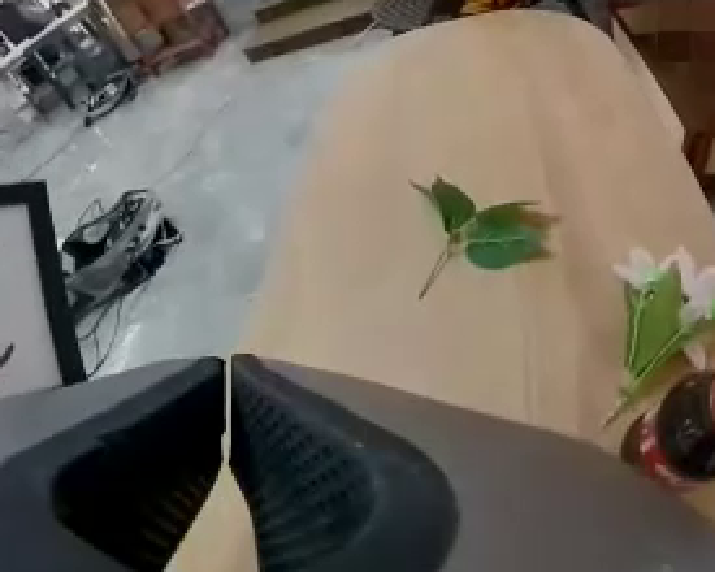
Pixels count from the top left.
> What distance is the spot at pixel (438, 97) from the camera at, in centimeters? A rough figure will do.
60 cm
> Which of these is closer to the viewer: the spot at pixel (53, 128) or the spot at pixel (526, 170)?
The spot at pixel (526, 170)
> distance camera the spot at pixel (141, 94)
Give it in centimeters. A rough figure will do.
233 cm
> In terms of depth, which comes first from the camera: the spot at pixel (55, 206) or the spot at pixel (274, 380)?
The spot at pixel (274, 380)
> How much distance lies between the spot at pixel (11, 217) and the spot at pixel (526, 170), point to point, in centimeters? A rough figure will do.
53 cm
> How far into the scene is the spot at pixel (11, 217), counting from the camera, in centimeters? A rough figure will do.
19 cm
